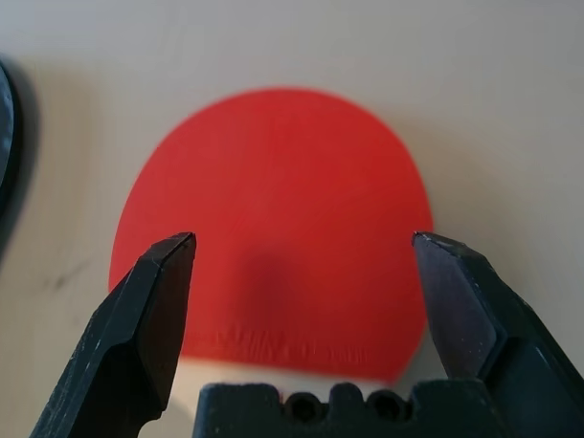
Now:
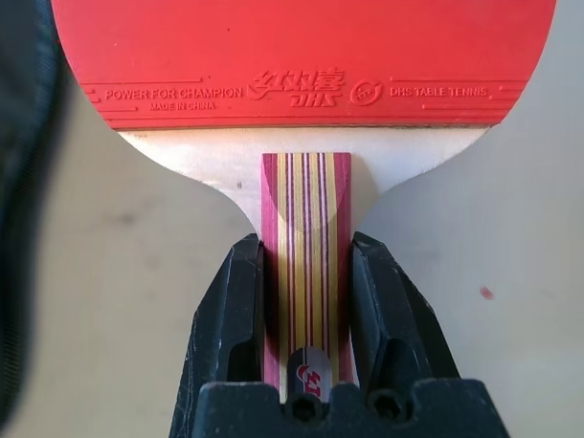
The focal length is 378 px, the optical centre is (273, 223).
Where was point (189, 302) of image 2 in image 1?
hidden
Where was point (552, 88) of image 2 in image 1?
[467, 122]
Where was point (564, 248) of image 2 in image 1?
hidden
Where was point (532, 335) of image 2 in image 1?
hidden
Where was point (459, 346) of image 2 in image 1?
hidden
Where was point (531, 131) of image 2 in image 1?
[443, 167]
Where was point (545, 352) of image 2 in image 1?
hidden
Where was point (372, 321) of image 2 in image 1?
on the gripper
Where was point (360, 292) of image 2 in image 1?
on the gripper
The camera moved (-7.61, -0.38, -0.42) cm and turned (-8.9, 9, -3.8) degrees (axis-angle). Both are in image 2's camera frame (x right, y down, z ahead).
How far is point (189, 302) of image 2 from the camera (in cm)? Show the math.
Same point in image 1: hidden, so can't triangulate
Estimated depth ≈ 15.9 cm
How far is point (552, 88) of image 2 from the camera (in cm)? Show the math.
Same point in image 1: (467, 122)
Lens distortion: small
With the camera's turn undone = (467, 122) rotated by (8.9, -9, 3.8) degrees = (413, 76)
Disparity in x = 413 - 552 = -139 px
Pixels from centre = 413 - 273 = 140 px
Depth = (focal length · move right - pixels from centre · move ahead) / disparity = (378 · (-7.61) - 140 · (-0.42)) / (-139) = (-2876.58 - (-58.8)) / (-139) = -2817.78 / (-139) = 20.3 cm
